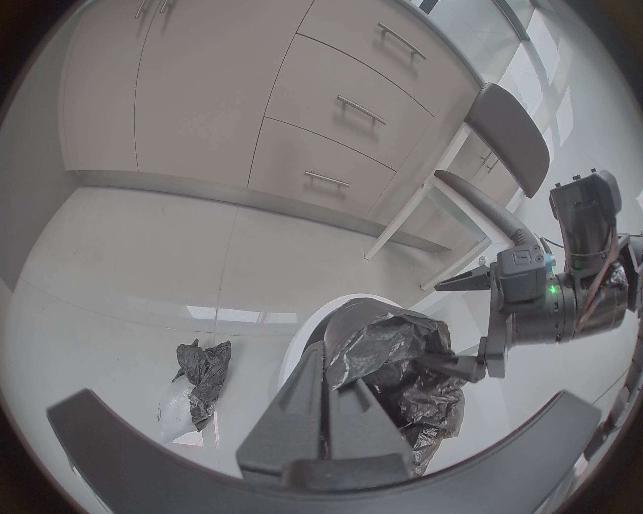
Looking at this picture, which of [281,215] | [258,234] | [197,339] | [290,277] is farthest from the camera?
[281,215]

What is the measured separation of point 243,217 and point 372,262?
535mm

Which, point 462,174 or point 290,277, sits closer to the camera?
point 290,277

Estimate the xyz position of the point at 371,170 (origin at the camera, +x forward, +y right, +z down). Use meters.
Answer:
(0.518, 0.167, -0.287)

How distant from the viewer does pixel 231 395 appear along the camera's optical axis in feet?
0.835

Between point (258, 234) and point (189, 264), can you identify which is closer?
point (189, 264)

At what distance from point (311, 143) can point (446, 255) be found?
3.698ft

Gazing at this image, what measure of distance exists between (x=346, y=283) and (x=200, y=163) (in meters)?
0.587

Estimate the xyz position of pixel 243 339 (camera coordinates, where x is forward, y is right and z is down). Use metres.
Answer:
(0.338, -0.168, 0.179)

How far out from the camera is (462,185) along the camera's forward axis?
0.919 feet

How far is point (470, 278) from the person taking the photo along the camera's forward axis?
16.5 centimetres

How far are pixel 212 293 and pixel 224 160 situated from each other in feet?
1.200

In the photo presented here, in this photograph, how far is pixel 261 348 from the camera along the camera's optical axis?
13.42 inches

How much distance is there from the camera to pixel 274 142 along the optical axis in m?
0.407

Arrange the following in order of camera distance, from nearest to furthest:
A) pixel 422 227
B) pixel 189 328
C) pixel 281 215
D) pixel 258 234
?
pixel 189 328
pixel 258 234
pixel 281 215
pixel 422 227

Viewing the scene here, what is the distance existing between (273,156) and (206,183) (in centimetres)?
26.1

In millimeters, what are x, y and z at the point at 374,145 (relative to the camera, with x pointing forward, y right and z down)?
(451, 162, -339)

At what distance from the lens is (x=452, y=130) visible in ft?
1.339

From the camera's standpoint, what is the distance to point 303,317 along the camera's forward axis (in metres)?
0.434

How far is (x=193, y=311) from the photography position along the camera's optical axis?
1.061 feet

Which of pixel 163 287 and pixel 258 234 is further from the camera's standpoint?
pixel 258 234

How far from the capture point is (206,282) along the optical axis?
377mm

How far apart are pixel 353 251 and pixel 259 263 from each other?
1.270 feet
